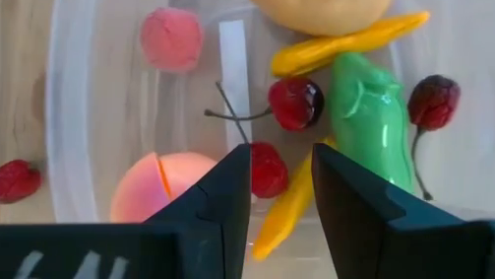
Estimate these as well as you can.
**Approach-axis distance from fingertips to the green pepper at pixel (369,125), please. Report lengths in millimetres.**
11 mm.

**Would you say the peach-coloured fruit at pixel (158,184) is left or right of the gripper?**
Left.

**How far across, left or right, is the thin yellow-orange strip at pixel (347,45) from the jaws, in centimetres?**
3.0 cm right.

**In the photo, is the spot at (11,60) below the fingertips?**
No.

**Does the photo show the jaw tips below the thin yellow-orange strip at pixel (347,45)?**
Yes.

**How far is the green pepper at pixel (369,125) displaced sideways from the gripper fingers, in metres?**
0.032 m right.

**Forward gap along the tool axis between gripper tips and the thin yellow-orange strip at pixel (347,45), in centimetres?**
3.9 cm.

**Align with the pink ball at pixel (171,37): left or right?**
Left.

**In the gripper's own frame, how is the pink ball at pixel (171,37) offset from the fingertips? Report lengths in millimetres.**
46 mm left, 34 mm up and 42 mm forward.

